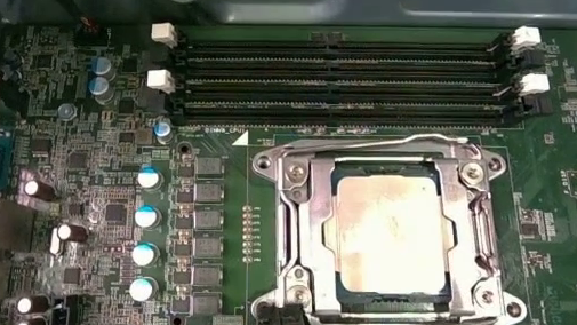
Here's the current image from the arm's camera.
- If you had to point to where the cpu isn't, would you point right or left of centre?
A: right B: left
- B
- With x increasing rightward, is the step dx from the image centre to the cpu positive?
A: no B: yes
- B
